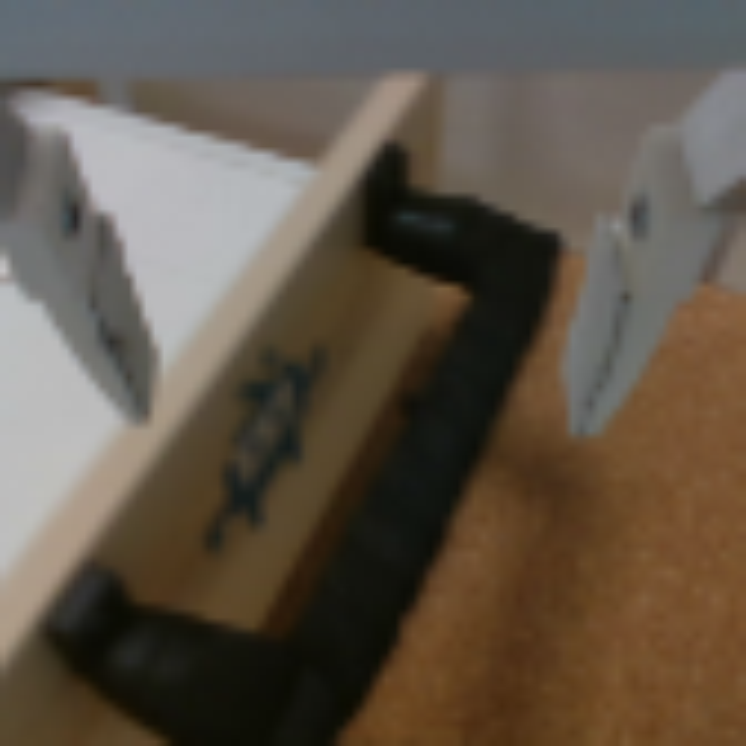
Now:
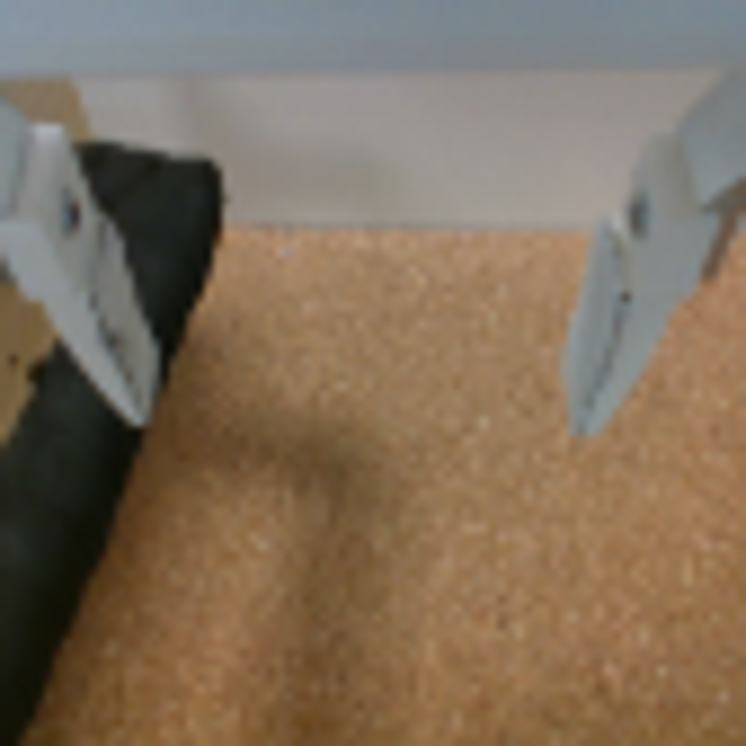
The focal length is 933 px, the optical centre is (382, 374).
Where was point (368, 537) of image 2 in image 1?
[576, 557]
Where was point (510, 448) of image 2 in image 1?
[718, 509]
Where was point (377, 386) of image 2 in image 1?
[606, 421]
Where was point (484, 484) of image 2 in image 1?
[687, 536]
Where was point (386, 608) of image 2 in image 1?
[582, 623]
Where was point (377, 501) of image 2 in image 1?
[589, 527]
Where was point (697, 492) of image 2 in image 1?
out of view
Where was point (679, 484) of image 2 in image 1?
out of view
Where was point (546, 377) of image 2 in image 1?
out of view
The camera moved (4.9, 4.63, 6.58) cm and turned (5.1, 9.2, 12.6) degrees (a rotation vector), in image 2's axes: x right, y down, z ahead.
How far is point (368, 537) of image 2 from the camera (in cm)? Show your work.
Same point in image 1: (576, 557)
Lens distortion: small
Corrected for the turn = (576, 557) rotated by (-5.1, -9.2, -12.6) degrees = (471, 608)
Shift in x = 471 - 368 = 103 px
Pixels from centre = 471 - 382 = 89 px
Depth = (focal length * move right - pixels from centre * move ahead) / shift = (933 * 4.9 - 89 * 6.58) / 103 = (4571.7 - 585.62) / 103 = 3986.08 / 103 = 38.7 cm
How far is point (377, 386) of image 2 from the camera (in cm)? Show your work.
Same point in image 1: (606, 421)
Lens distortion: small
Corrected for the turn = (606, 421) rotated by (-5.1, -9.2, -12.6) degrees = (468, 469)
Shift in x = 468 - 377 = 91 px
Pixels from centre = 468 - 382 = 86 px
Depth = (focal length * move right - pixels from centre * move ahead) / shift = (933 * 4.9 - 86 * 6.58) / 91 = (4571.7 - 565.88) / 91 = 4005.82 / 91 = 44.0 cm
